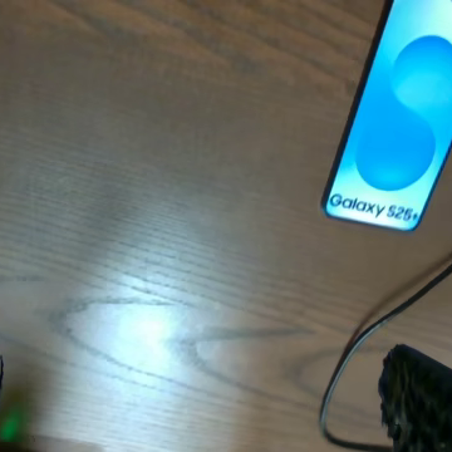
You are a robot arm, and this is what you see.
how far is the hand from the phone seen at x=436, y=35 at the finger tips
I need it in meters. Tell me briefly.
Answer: Around 0.273 m, I'd say.
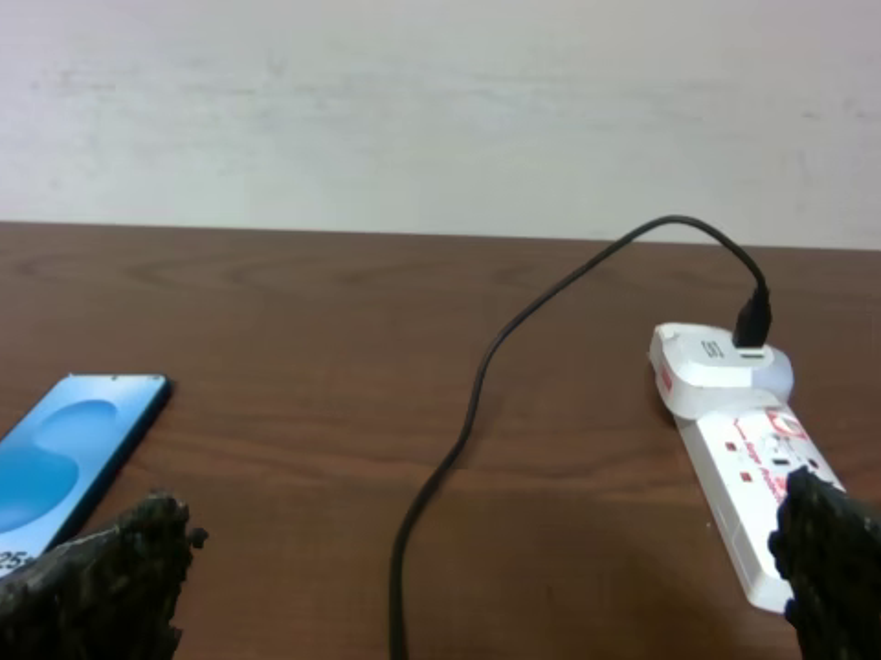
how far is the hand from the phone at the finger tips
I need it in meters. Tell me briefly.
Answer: Around 0.307 m, I'd say.
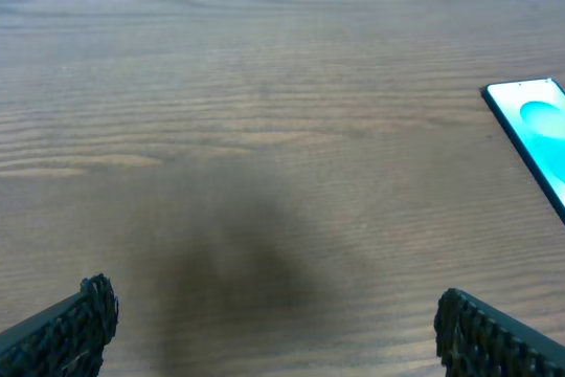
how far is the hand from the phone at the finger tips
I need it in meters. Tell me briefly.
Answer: Around 0.323 m, I'd say.
